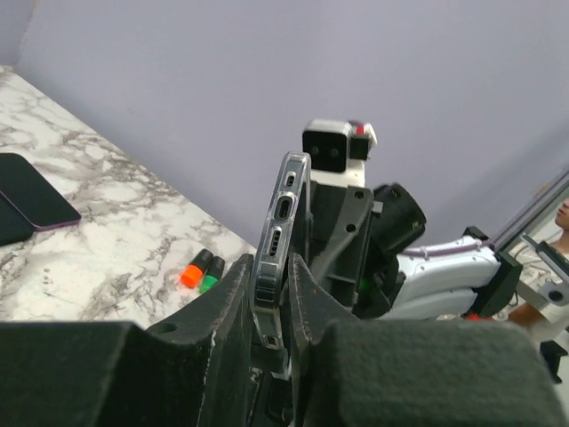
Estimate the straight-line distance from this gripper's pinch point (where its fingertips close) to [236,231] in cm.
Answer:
63.9

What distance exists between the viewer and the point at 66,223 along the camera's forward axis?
464 mm

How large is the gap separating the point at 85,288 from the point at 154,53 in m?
0.509

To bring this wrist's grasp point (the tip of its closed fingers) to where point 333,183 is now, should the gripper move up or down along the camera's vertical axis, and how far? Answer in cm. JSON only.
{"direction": "up", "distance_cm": 4.9}

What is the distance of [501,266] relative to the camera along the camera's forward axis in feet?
1.587

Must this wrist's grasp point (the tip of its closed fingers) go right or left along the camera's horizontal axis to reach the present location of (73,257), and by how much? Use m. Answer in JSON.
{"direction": "left", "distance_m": 0.263}

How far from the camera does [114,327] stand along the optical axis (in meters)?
0.035

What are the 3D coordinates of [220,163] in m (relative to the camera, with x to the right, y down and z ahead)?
(-0.144, -0.118, 0.753)

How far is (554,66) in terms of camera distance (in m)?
0.620

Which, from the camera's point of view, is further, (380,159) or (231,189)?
(231,189)

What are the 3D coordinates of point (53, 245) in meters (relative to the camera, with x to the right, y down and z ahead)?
(-0.292, 0.034, 0.431)

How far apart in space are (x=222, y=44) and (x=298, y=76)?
16.2cm

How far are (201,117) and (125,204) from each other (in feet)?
0.817

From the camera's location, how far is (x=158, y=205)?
2.148ft

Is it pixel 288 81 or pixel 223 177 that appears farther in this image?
pixel 223 177

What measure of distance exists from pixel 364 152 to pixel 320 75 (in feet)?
1.410

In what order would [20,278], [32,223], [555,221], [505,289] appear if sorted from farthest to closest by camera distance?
[555,221], [505,289], [32,223], [20,278]

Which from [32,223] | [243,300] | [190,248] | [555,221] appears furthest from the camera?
[555,221]

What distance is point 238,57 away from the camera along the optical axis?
68.5cm

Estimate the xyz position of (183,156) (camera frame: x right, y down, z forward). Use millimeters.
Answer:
(-226, -134, 757)

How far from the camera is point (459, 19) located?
61.6 centimetres

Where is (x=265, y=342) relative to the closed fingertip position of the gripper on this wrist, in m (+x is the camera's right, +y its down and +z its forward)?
(-0.003, 0.035, 0.002)

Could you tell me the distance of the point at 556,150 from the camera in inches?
26.06

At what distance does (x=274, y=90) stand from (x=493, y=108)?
42.2 centimetres

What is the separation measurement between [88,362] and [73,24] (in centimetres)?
88.9

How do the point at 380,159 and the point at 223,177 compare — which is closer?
the point at 380,159

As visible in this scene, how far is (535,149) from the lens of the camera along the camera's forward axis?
0.665 metres
